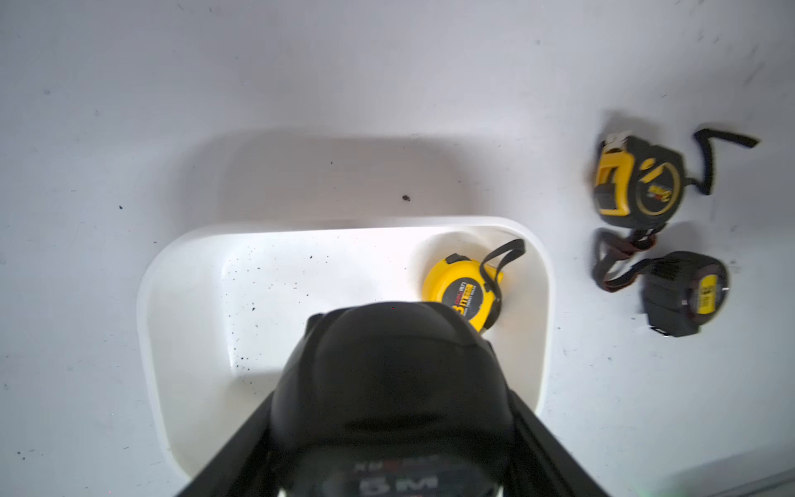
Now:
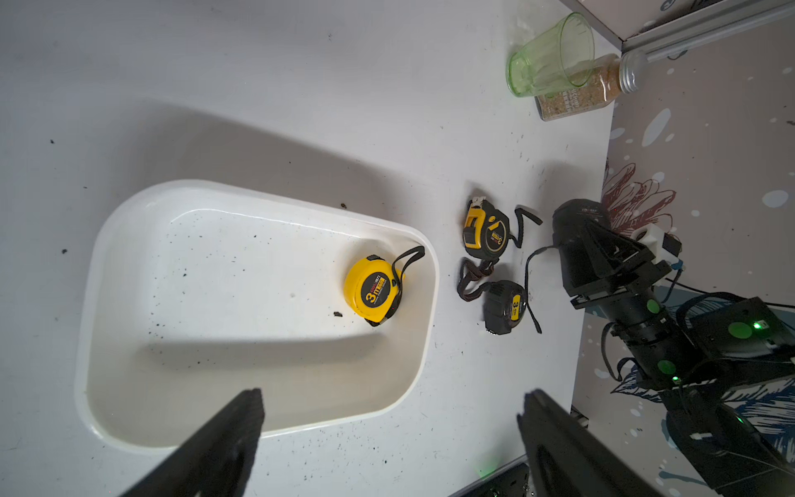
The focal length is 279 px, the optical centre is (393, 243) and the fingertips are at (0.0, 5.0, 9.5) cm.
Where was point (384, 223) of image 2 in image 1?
[458, 220]
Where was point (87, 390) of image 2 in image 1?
[170, 447]
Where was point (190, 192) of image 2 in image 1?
[222, 236]
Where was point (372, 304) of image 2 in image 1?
[461, 317]
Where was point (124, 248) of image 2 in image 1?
[174, 304]
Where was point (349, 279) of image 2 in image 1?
[426, 289]
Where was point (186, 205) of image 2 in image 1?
[237, 239]
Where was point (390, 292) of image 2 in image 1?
[483, 300]
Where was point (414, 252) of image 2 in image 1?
[508, 250]
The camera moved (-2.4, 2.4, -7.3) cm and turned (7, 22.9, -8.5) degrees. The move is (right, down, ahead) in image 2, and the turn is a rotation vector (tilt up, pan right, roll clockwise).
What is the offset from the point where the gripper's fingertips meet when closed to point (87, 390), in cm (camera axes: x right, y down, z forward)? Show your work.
Match in image 1: (170, 447)
Lens distortion: small
Corrected for the turn = (170, 447) rotated by (-7, -22.9, 8.5) degrees = (-277, 615)
Shift in x = -277 - 87 = -364 px
Pixels from centre = -277 - 393 = -670 px
Depth = (focal length * move right - pixels from centre * move ahead) / shift = (279 * (-2.4) - (-670) * (-7.3)) / (-364) = (-669.6 - 4891) / (-364) = -5560.6 / (-364) = 15.3 cm
Right of the camera ~ -16.8 cm
Down from the camera ~ 7.6 cm
From the fingertips = (right, down, depth) - fingertips = (-16.8, 7.6, 15.3) - (0.0, 5.0, 9.5) = (-16.8, 2.6, 5.8) cm
Is that point where the fingertips would close? no
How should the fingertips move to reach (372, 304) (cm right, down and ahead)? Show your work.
Match in image 1: (461, 317)
Lens distortion: small
Corrected for the turn = (461, 317) rotated by (-7, -22.9, 8.5) degrees = (334, 356)
Shift in y = 356 - 304 = 52 px
Pixels from centre = 356 - 243 = 113 px
Depth = (focal length * move down - pixels from centre * move ahead) / shift = (279 * 2.4 - 113 * (-7.3)) / 52 = (669.6 - (-824.9)) / 52 = 1494.5 / 52 = 28.7 cm
Right of the camera ~ -2.1 cm
Down from the camera ~ 5.9 cm
From the fingertips = (right, down, depth) - fingertips = (-2.1, 5.9, 28.7) - (0.0, 5.0, 9.5) = (-2.1, 0.9, 19.2) cm
Is that point where the fingertips would close? no
